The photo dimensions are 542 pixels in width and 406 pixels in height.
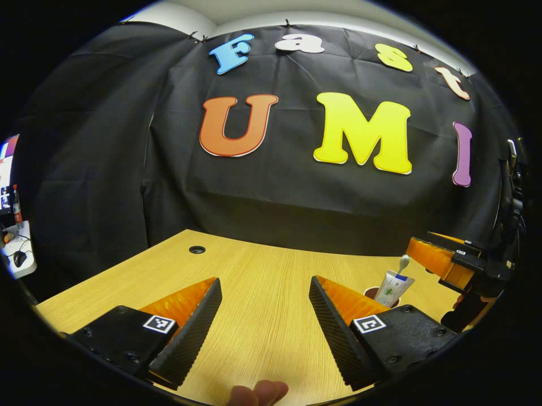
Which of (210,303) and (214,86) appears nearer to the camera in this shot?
(210,303)

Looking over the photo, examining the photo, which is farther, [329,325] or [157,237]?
[157,237]

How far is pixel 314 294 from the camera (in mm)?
121

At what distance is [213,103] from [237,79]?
0.166 meters

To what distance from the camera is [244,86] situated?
615 millimetres

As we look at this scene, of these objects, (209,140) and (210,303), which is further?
(209,140)

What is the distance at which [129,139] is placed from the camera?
53.1cm

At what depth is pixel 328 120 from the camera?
1.863ft

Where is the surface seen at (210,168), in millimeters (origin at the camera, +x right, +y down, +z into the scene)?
(-244, -161, 693)

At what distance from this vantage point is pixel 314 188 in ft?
2.073

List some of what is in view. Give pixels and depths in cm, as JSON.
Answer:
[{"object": "tube", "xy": [392, 286], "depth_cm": 19.8}]

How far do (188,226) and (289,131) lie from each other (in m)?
0.649

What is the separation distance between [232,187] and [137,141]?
1.641 feet

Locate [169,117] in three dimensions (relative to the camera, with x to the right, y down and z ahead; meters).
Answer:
(-0.444, -0.434, 0.620)

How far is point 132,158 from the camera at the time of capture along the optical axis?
580mm

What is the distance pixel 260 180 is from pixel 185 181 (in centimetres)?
33.4

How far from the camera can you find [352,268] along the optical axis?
55.4cm

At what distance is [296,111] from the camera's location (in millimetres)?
602
